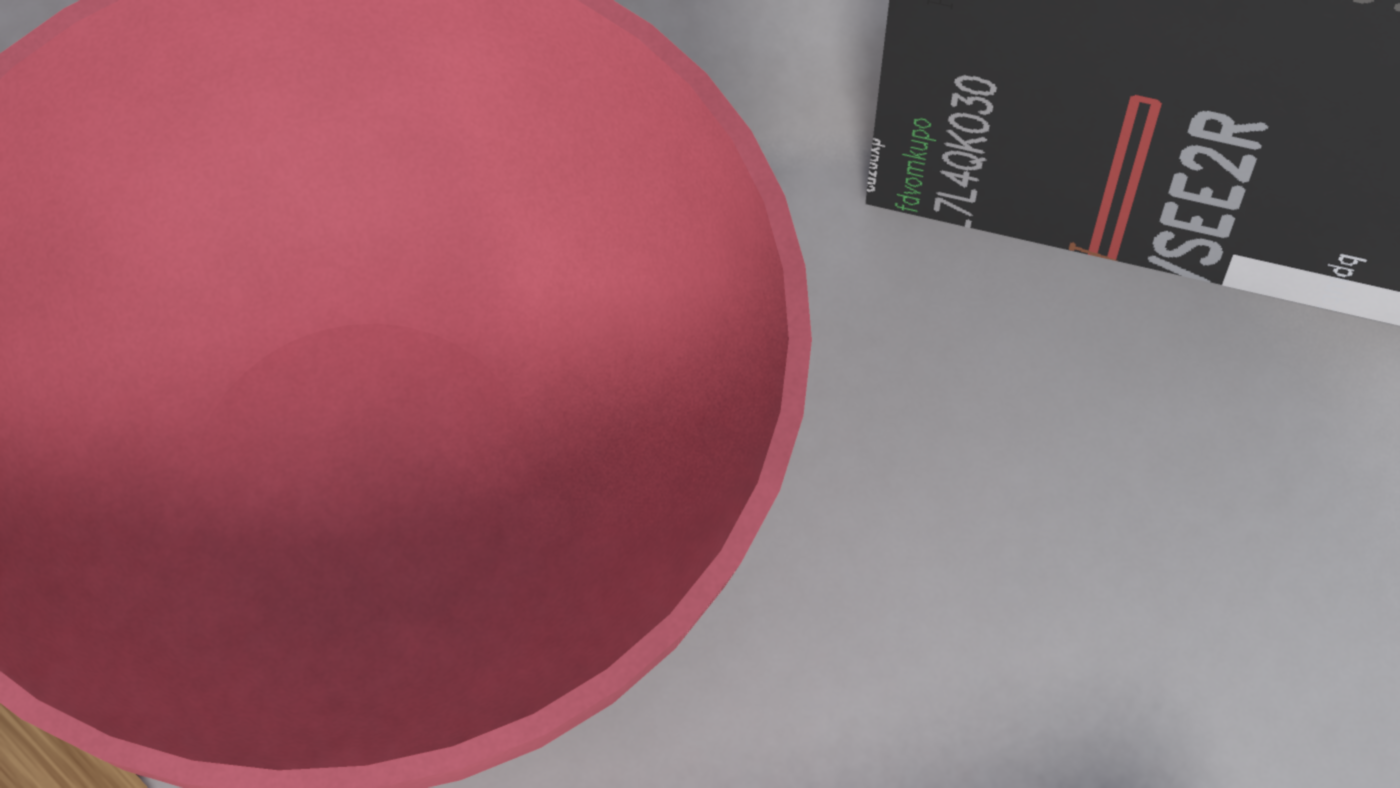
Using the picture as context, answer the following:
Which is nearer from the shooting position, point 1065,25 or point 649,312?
point 1065,25

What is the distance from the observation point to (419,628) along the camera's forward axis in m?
0.376

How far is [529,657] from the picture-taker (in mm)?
368

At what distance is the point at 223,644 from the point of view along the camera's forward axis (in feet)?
1.227

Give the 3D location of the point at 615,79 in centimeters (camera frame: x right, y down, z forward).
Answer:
(-1.2, -4.4, 37.6)

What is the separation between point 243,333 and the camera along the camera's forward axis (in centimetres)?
39.7

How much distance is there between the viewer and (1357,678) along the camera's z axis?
378 millimetres

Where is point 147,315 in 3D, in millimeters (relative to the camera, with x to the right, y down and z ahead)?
(-81, -12, 392)

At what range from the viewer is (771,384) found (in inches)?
13.88

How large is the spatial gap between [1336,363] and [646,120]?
0.112 meters

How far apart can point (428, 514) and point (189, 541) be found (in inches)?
1.35

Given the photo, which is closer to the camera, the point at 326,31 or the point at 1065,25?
the point at 1065,25

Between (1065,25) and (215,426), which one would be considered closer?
(1065,25)

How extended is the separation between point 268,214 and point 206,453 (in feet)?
0.122

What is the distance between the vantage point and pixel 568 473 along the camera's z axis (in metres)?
0.387

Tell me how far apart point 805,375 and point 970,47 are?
0.186 feet

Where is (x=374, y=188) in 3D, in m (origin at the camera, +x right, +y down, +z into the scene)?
(-0.049, -0.031, 0.398)

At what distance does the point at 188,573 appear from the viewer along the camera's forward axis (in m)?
0.380

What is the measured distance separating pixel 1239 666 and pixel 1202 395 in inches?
1.70

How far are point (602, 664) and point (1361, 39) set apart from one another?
0.128 m

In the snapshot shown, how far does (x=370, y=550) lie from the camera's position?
382 millimetres
